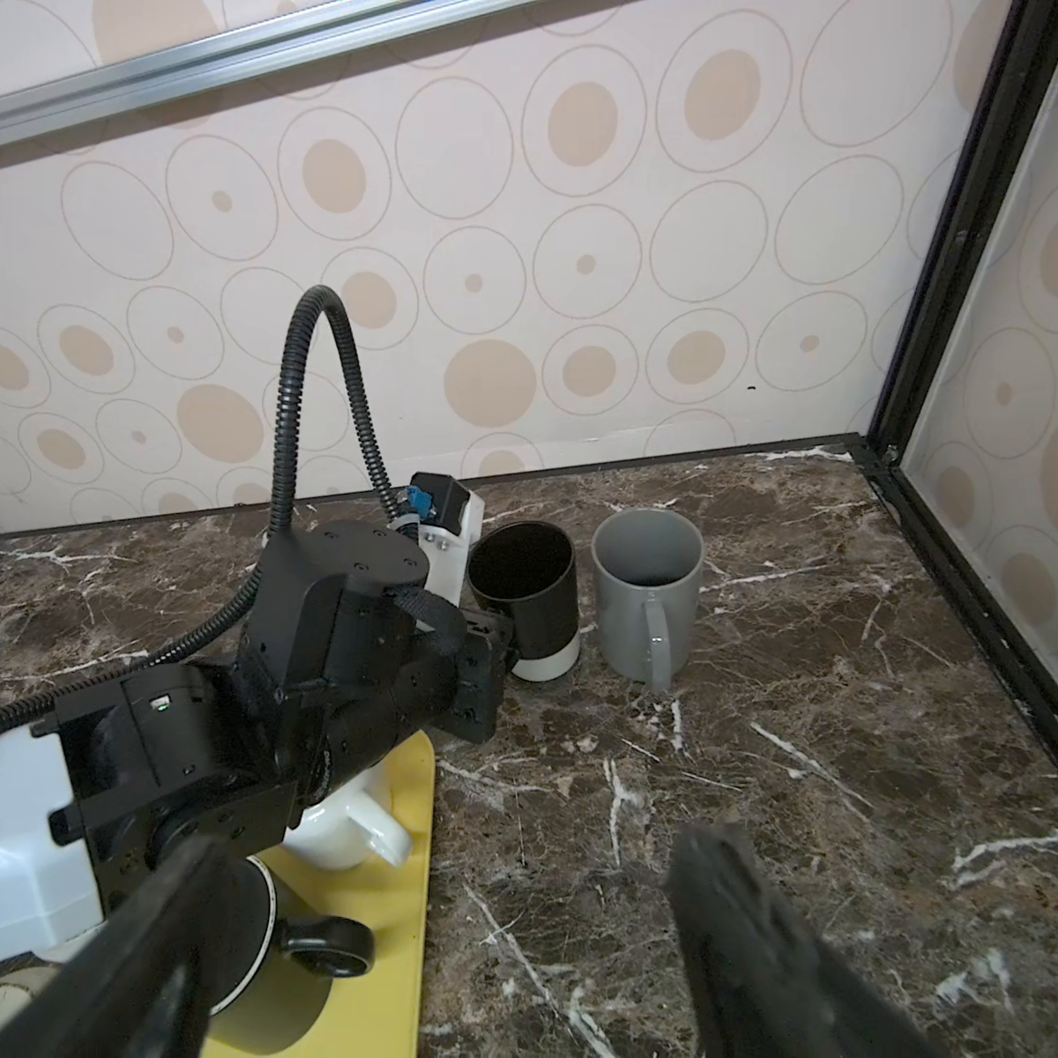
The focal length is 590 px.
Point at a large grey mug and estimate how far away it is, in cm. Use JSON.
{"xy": [650, 548], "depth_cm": 47.8}
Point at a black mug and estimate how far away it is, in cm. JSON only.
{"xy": [520, 570], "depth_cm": 50.4}
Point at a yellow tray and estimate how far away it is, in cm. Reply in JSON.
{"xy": [368, 1023], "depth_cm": 36.6}
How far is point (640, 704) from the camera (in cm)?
47.9
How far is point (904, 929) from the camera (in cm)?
35.0
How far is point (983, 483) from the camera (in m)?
0.54
